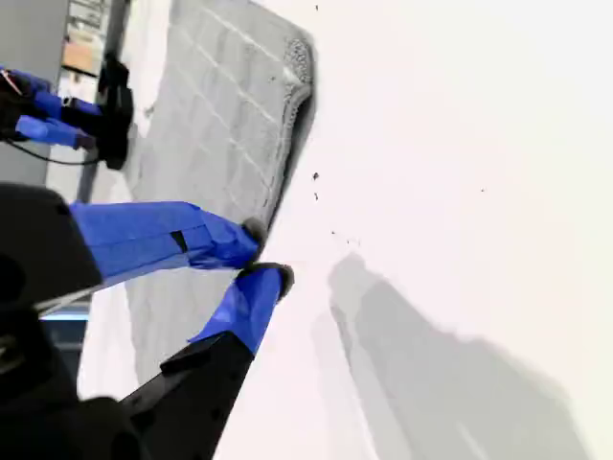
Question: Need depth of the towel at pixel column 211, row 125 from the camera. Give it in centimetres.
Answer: I'd say 28.8 cm.

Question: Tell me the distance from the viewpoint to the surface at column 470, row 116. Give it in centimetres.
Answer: Approximately 11.7 cm.

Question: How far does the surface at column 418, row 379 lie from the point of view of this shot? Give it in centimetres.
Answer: Roughly 12.2 cm from the viewpoint.

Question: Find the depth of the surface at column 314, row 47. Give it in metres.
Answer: Roughly 0.190 m.

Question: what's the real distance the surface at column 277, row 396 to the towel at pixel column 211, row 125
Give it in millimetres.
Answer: Roughly 182 mm in a straight line.

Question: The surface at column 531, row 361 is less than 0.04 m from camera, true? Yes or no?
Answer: no

